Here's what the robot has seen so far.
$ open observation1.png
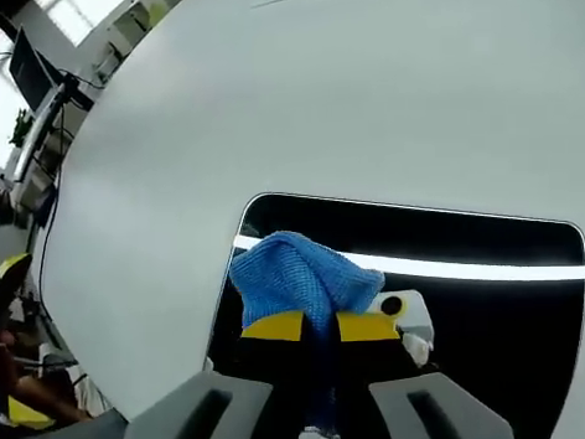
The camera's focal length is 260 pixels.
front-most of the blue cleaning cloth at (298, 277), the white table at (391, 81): the blue cleaning cloth
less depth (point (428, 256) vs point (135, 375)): point (428, 256)
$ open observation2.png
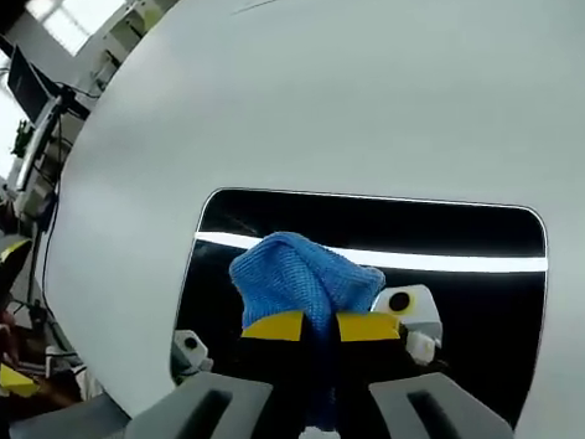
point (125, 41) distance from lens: 125.2 in
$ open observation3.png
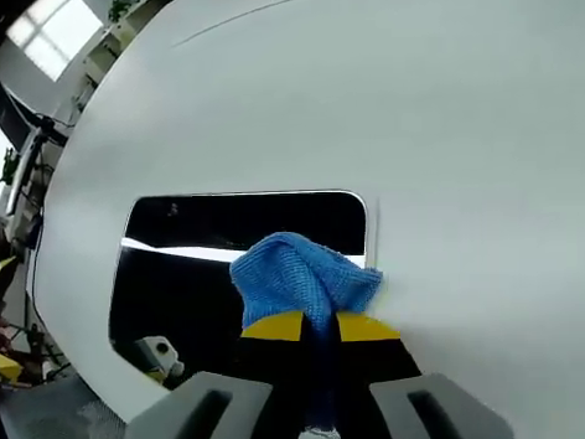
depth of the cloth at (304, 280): 4.2 in
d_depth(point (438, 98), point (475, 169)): 0.9 in
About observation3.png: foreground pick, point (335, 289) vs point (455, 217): point (335, 289)
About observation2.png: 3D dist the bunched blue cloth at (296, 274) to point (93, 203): 12.8 in
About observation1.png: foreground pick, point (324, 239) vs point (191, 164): point (324, 239)
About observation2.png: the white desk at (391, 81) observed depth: 6.7 in
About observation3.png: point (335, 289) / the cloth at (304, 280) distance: 0.5 in
